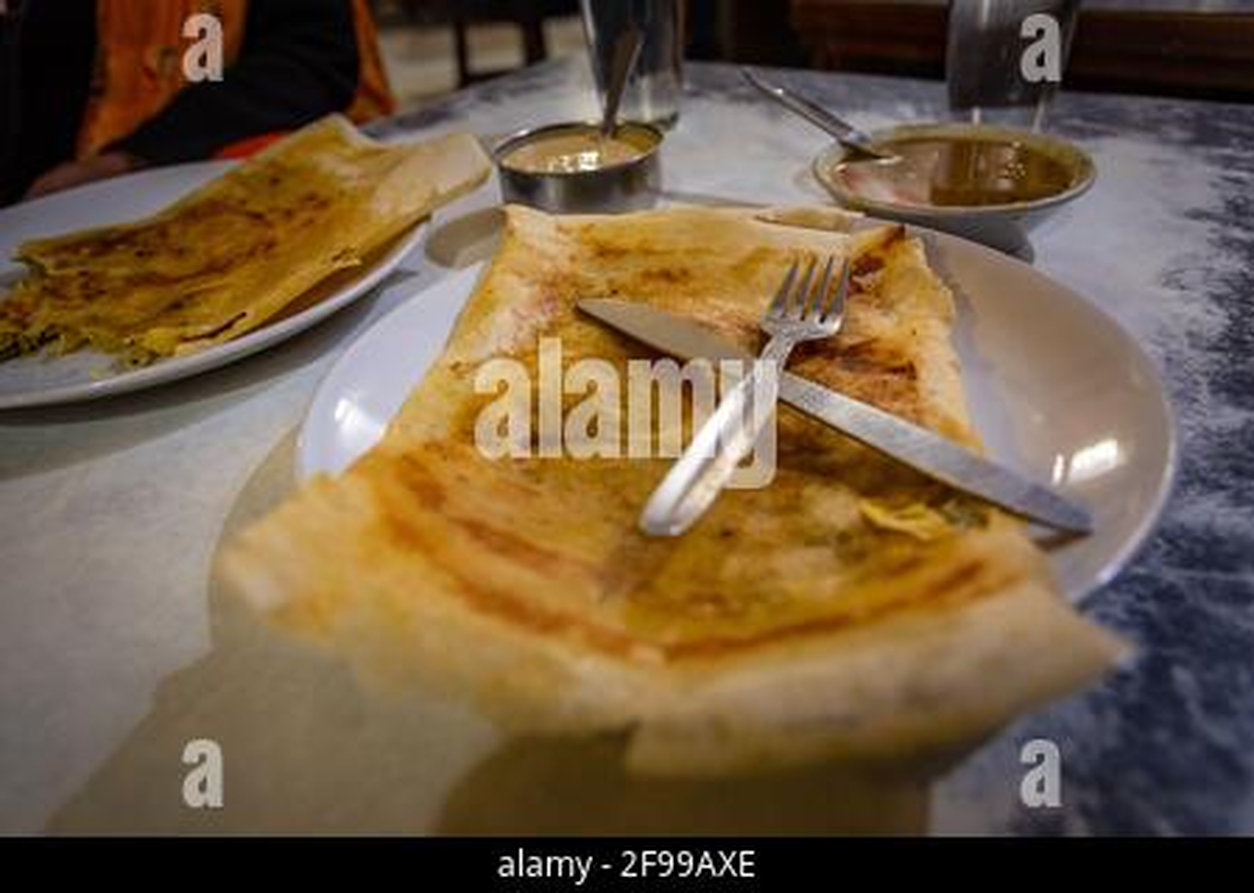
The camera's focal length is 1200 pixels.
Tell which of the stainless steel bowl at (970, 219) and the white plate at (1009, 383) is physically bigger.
the white plate

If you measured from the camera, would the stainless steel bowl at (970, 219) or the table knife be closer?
the table knife

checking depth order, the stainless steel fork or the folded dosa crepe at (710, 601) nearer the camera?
the folded dosa crepe

